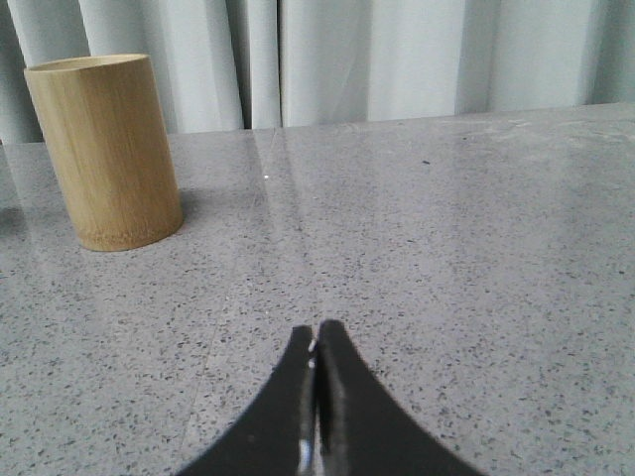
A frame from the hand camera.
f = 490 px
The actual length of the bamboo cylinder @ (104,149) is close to 14.7 cm.
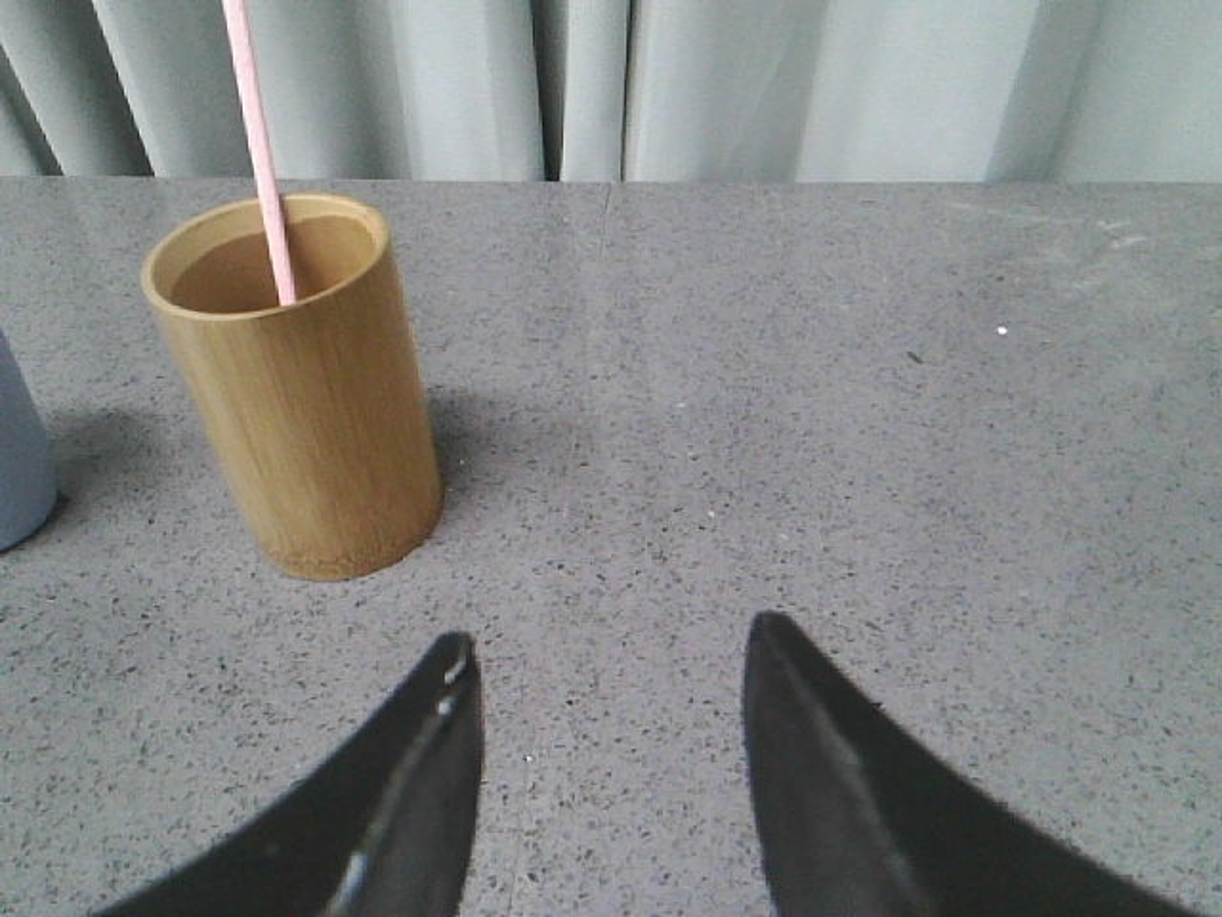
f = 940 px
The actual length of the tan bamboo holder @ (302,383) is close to 14.7 cm.
